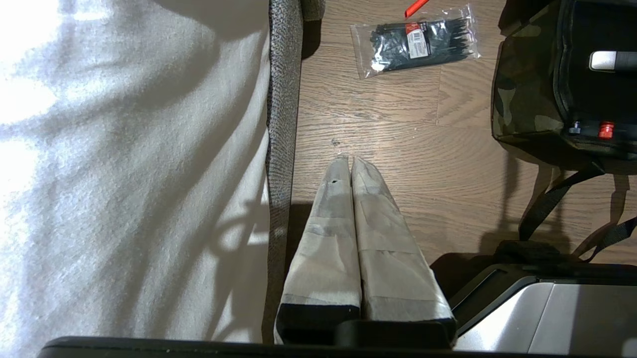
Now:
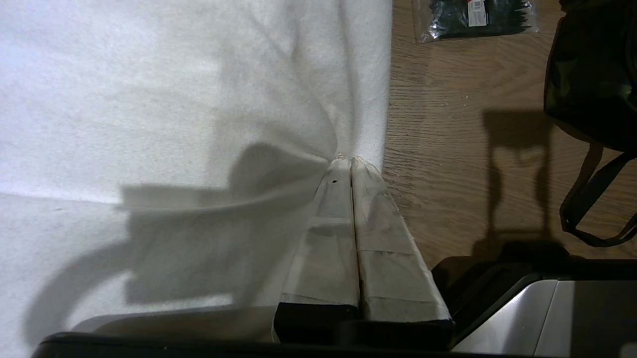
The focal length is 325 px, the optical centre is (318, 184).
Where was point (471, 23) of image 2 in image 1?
[412, 54]
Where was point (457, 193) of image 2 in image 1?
[413, 226]
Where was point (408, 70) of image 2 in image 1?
[354, 106]
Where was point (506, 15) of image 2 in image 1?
[446, 44]
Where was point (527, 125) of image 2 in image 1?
[477, 151]
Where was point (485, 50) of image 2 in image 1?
[430, 80]
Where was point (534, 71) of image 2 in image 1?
[480, 97]
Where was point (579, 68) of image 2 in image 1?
[517, 98]
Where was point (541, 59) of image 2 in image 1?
[485, 85]
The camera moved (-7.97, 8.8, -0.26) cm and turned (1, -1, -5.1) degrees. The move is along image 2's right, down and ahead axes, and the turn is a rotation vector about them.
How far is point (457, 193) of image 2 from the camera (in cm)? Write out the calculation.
In image 1: (413, 226)
Lens distortion: small
Without the rotation = (413, 226) rotated by (-1, 1, 5.1) degrees = (415, 241)
Parallax in y = 241 − 193 = 48 px
Pixels from centre = 241 − 184 = 57 px
Depth = (focal length × move down − pixels from centre × move ahead) ÷ parallax = (325 × 8.8 − 57 × (-0.26)) ÷ 48 = (2860 − (-14.82)) ÷ 48 = 2874.82 ÷ 48 = 59.9 cm
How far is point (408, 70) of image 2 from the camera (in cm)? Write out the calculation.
In image 1: (354, 106)
Lens distortion: small
Without the rotation = (354, 106) rotated by (-1, 1, 5.1) degrees = (366, 116)
Parallax in y = 116 − 70 = 46 px
Pixels from centre = 116 − 184 = -68 px
Depth = (focal length × move down − pixels from centre × move ahead) ÷ parallax = (325 × 8.8 − (-68) × (-0.26)) ÷ 46 = (2860 − 17.68) ÷ 46 = 2842.32 ÷ 46 = 61.8 cm
